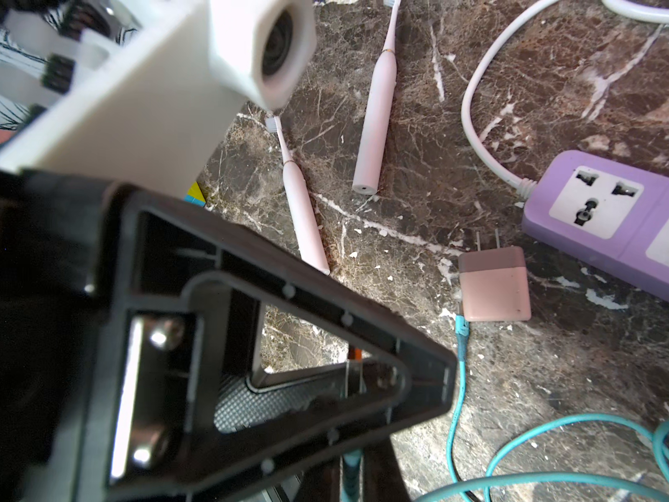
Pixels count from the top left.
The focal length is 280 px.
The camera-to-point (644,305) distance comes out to sixteen centimetres.
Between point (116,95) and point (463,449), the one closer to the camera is point (116,95).
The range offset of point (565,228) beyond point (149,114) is nine centimetres.
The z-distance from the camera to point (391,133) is twenty-eight centimetres.
